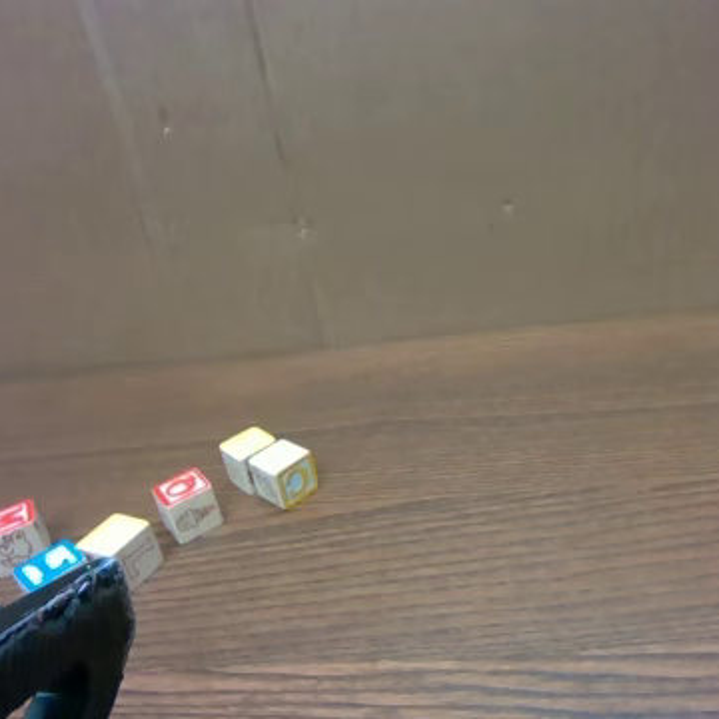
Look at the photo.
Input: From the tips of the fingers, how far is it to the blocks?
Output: ~34.5 centimetres
